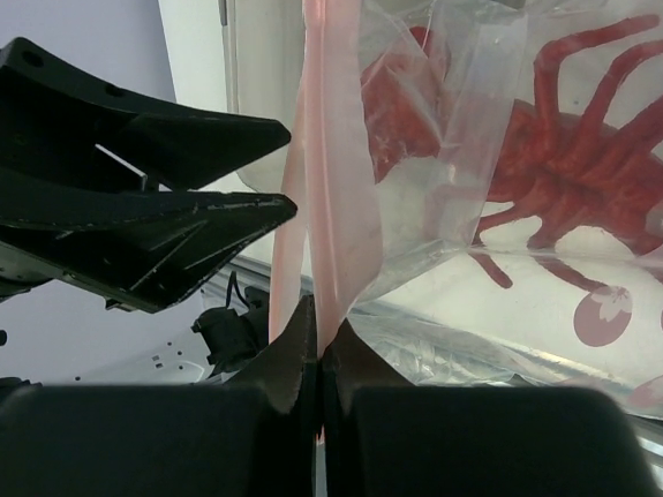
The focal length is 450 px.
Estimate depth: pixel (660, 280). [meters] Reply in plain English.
The range from the camera to pixel (660, 280) is 0.309 m.
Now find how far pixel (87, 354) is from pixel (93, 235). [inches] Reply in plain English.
Pixel (93, 235) and pixel (87, 354) sit about 29.4 in from each other.
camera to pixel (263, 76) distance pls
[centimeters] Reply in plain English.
From the viewpoint of this photo, pixel (263, 76) is 50.6 cm away.
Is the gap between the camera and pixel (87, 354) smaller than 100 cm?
yep
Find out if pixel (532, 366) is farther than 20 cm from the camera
yep
